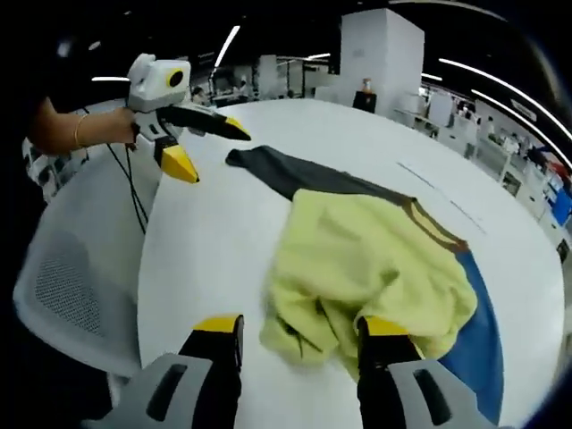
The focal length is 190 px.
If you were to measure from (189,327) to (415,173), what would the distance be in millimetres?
527

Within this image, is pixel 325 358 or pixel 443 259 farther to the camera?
pixel 443 259

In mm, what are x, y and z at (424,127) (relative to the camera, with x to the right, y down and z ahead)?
(2208, -1775, 2364)

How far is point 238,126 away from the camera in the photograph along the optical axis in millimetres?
213

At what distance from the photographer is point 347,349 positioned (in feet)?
0.444

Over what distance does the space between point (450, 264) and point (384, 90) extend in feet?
9.200

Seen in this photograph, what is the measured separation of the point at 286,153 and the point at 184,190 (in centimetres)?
25.6

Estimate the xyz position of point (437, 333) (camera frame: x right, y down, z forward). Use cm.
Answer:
(13.2, 9.8, 12.2)

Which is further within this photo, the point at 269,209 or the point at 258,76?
the point at 258,76

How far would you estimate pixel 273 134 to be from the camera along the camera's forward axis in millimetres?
566

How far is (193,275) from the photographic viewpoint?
0.627 ft

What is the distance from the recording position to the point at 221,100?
377.7 cm

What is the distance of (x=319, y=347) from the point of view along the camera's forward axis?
0.139 m

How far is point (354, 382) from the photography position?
0.116m

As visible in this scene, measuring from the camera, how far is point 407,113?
1.867 m

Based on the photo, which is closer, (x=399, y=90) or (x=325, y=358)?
(x=325, y=358)

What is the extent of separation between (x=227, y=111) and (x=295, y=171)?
3.878 ft
